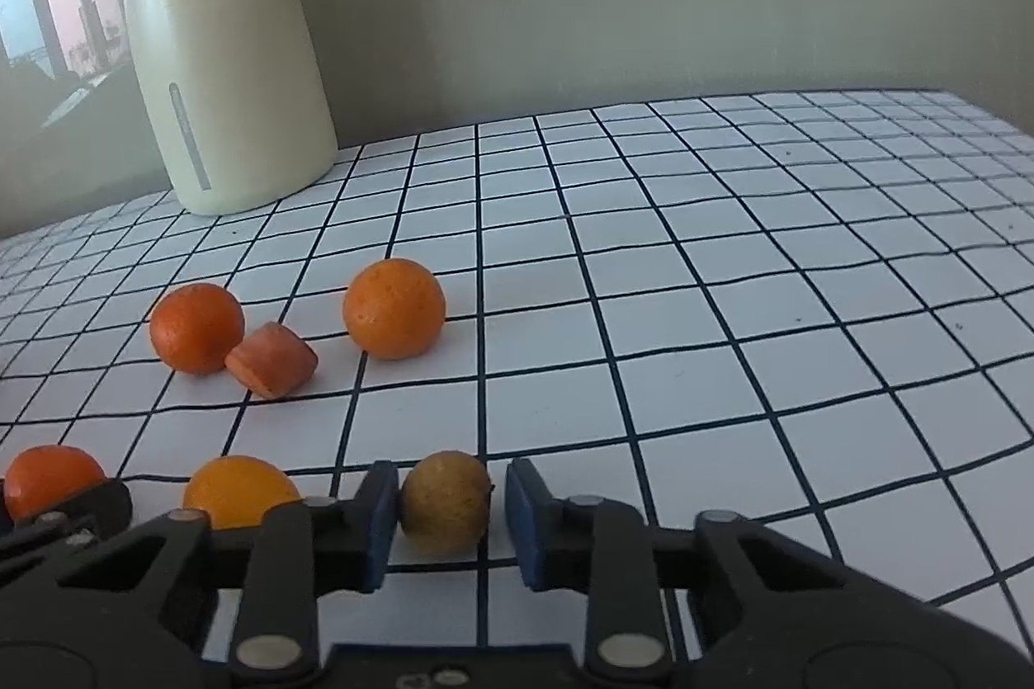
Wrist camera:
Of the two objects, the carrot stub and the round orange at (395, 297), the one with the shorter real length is the carrot stub.
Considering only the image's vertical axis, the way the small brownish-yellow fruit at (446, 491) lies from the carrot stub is down.
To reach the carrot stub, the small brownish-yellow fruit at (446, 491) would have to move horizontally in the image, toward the left.
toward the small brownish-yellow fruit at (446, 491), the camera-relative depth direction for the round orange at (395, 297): closer
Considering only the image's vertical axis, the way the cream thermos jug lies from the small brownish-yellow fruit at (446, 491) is up.
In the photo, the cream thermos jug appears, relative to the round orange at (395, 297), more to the left.
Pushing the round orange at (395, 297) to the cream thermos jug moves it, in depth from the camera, farther
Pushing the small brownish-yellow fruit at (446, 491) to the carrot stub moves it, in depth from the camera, farther
